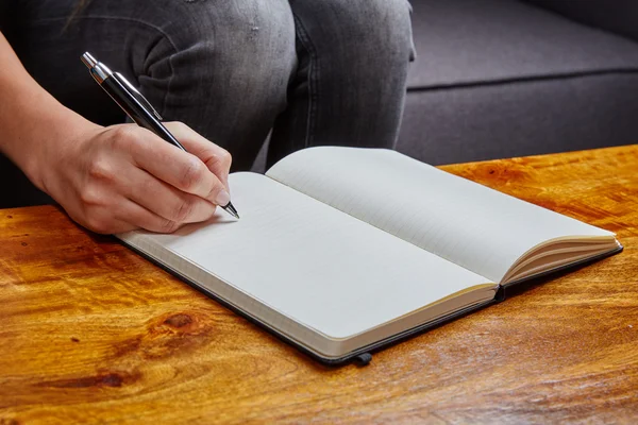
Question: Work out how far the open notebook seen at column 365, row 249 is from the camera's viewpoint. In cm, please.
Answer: 70.0 cm.

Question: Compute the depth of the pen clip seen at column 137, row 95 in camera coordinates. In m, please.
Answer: 0.743 m.

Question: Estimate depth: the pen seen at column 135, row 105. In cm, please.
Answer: 73.4 cm.

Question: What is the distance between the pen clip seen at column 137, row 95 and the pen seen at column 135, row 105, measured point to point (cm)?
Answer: 1.1 cm.

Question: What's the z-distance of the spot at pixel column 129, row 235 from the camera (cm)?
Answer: 72.2 cm.

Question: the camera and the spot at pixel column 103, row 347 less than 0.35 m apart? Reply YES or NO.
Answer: NO.

